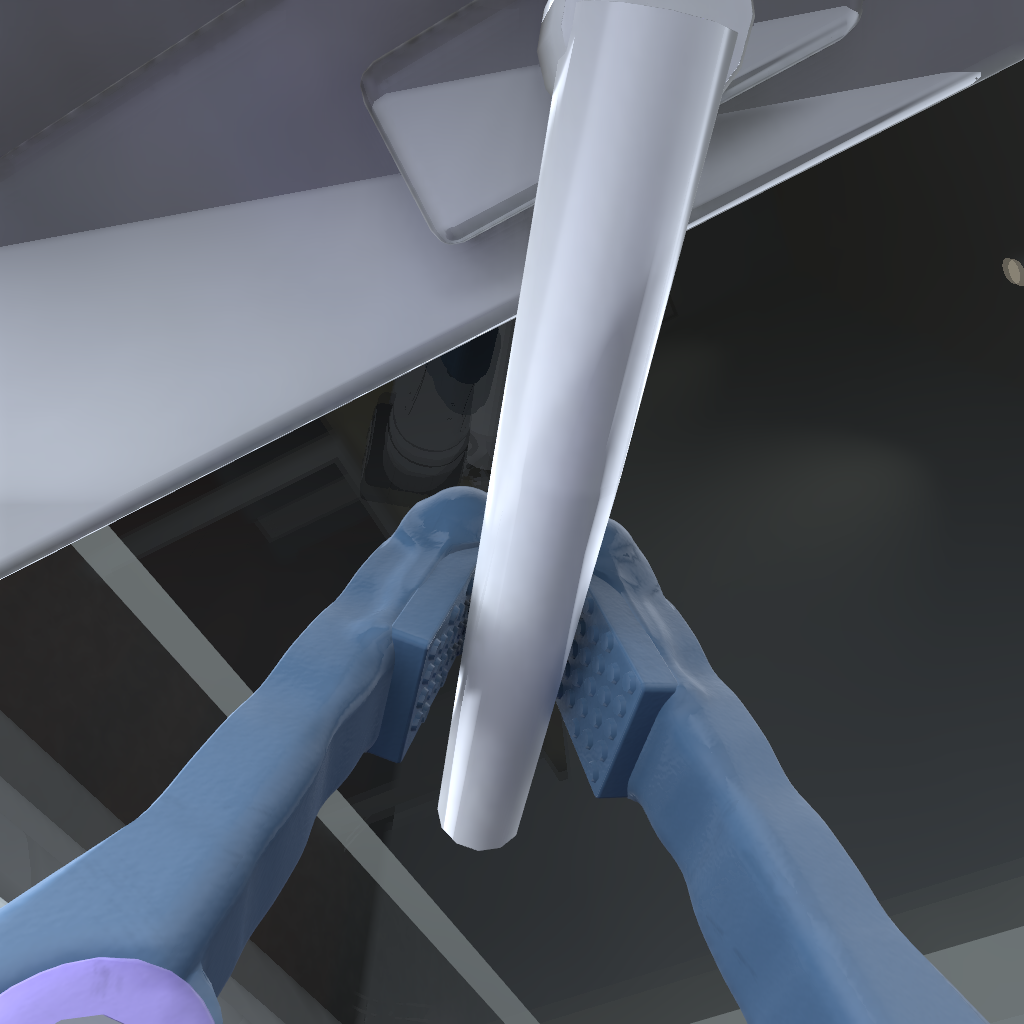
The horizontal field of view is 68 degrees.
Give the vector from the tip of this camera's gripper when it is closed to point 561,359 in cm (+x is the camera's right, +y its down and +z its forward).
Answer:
(0.5, -2.8, -5.0)

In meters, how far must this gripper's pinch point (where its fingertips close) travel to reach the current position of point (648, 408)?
1.855

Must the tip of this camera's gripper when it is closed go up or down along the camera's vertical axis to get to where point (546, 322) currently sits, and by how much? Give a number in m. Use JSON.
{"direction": "up", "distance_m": 0.032}

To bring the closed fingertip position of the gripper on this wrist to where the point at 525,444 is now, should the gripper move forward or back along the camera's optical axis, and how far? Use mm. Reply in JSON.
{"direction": "back", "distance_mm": 44}

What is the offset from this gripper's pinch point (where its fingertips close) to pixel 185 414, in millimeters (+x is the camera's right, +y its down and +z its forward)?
(-61, -29, 5)

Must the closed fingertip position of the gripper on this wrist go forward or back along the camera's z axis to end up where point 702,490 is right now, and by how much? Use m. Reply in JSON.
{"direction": "forward", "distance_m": 1.914}

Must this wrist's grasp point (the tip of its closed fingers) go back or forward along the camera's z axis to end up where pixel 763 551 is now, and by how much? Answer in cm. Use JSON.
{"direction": "forward", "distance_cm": 200.8}

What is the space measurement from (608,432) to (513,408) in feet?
0.039

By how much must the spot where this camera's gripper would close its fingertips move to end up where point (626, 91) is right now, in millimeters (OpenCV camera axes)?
(11, -51, -62)

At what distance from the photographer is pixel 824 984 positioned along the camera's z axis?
0.070m

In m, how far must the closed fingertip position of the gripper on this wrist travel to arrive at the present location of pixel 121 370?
0.080

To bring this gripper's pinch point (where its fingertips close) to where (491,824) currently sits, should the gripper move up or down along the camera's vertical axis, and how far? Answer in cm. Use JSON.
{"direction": "down", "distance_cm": 4.1}

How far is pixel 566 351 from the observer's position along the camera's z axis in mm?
85

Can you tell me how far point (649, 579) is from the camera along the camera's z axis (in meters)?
0.122

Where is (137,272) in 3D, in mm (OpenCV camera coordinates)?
(-64, -41, 128)

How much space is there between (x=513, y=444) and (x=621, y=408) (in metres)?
0.014

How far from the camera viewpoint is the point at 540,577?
98mm

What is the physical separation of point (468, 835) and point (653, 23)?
0.116 meters

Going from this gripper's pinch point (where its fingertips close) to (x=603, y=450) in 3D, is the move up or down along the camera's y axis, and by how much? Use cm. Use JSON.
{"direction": "up", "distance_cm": 1.8}

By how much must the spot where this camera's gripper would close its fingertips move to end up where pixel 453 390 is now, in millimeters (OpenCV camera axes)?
(-149, -318, 1767)
